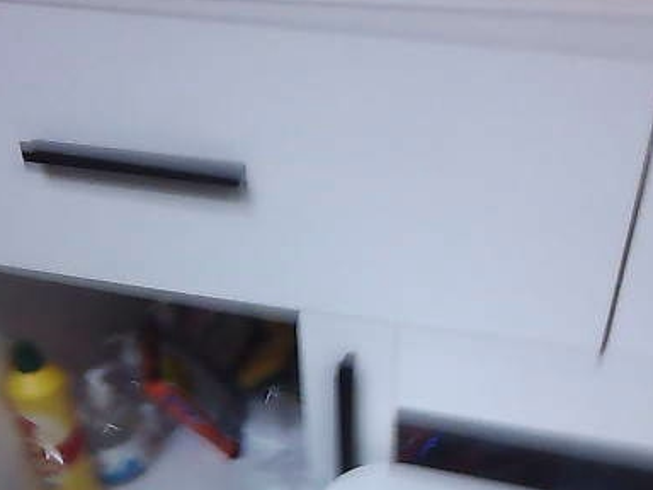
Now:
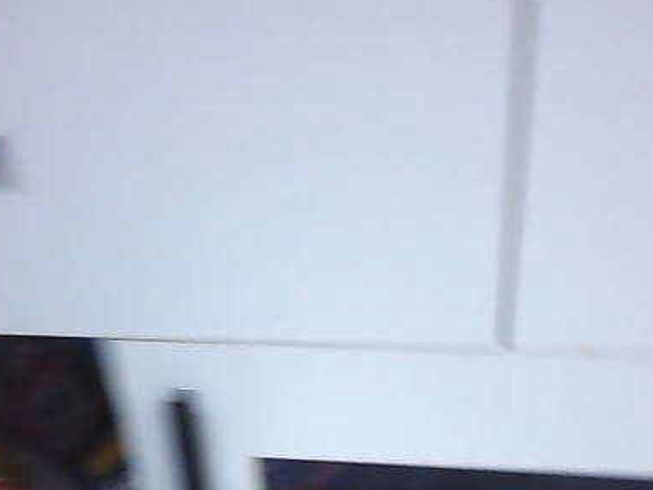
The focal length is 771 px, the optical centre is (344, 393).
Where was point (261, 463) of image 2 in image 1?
[398, 409]
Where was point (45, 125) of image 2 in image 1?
[271, 150]
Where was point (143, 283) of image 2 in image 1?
[328, 268]
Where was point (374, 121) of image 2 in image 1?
[522, 170]
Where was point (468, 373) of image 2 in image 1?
[573, 361]
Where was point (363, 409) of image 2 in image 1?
[485, 378]
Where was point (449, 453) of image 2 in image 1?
[550, 419]
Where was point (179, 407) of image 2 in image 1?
[342, 362]
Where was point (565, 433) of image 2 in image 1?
[647, 415]
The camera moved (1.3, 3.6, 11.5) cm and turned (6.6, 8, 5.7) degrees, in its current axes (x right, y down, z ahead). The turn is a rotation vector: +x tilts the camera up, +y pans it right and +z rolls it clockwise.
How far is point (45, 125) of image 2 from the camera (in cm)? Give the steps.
Match in image 1: (271, 150)
Lens distortion: small
Without the rotation = (271, 150) rotated by (-6.6, -8, -5.7) degrees = (144, 253)
Disparity in y = 253 - 125 = 128 px
Pixels from centre = 253 - 393 = -140 px
Depth = (focal length × move down - pixels from centre × move ahead) / disparity = (771 × 3.6 - (-140) × 11.5) / 128 = (2775.6 - (-1610)) / 128 = 4385.6 / 128 = 34.3 cm
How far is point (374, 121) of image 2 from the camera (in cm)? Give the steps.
Match in image 1: (522, 170)
Lens distortion: small
Without the rotation = (522, 170) rotated by (-6.6, -8, -5.7) degrees = (391, 256)
Disparity in y = 256 - 121 = 135 px
Pixels from centre = 256 - 393 = -137 px
Depth = (focal length × move down - pixels from centre × move ahead) / disparity = (771 × 3.6 - (-137) × 11.5) / 135 = (2775.6 - (-1575.5)) / 135 = 4351.1 / 135 = 32.2 cm
